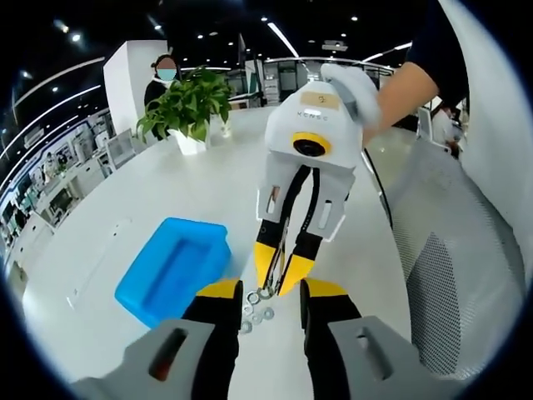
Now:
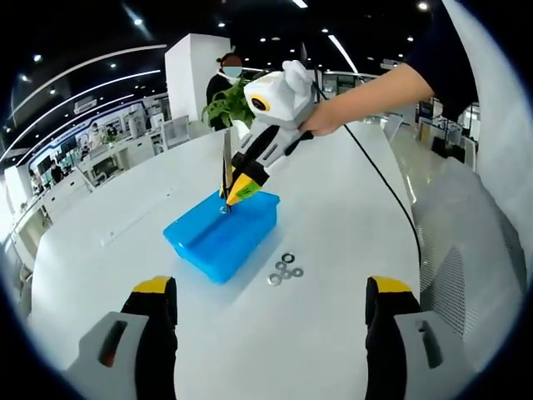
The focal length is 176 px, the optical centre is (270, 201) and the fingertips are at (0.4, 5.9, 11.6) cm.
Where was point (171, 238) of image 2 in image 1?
[124, 299]
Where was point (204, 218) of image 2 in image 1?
[153, 264]
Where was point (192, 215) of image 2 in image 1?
[141, 262]
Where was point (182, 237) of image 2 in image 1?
[135, 292]
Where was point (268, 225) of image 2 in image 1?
[220, 263]
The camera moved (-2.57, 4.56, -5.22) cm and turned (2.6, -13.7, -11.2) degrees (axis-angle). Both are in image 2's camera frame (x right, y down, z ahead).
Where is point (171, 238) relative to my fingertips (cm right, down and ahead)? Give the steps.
In image 1: (124, 299)
Lens distortion: too large to triangulate
Depth ≈ 22.5 cm
Right of the camera ≈ -14.5 cm
Down from the camera ≈ 5.5 cm
Offset = (right, down, depth) − fingertips = (-14.5, 5.5, 22.5) − (0.4, 5.9, 11.6) = (-14.9, -0.4, 10.9) cm
If I closed now, would that point be between the fingertips? no
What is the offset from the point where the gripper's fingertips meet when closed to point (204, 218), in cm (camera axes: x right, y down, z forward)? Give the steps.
In image 1: (153, 264)
Lens distortion: too large to triangulate
Depth ≈ 30.4 cm
Right of the camera ≈ -11.9 cm
Down from the camera ≈ 3.2 cm
Offset = (right, down, depth) − fingertips = (-11.9, 3.2, 30.4) − (0.4, 5.9, 11.6) = (-12.3, -2.7, 18.8) cm
If I closed now, would that point be between the fingertips? no
